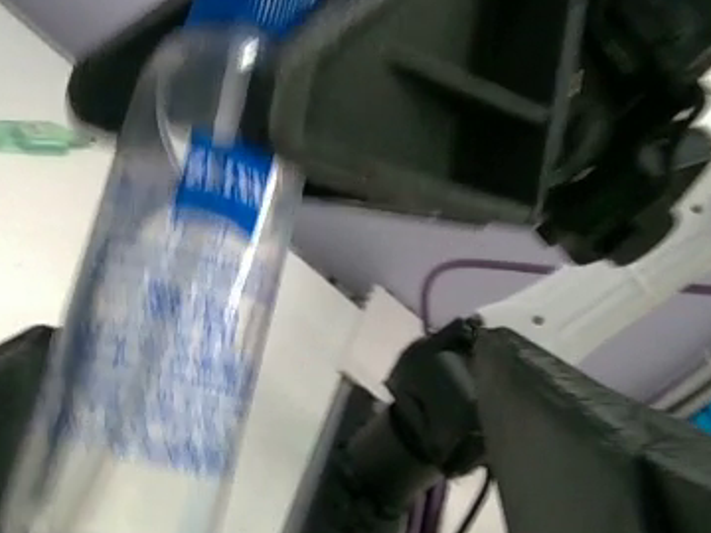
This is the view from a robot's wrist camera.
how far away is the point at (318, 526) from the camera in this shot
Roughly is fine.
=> Approx. 51 centimetres
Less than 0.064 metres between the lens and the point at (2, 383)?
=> No
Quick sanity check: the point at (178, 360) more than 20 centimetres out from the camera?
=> No
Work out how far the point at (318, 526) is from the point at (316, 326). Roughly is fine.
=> Approx. 23 centimetres
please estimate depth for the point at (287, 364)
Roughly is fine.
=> Approx. 63 centimetres
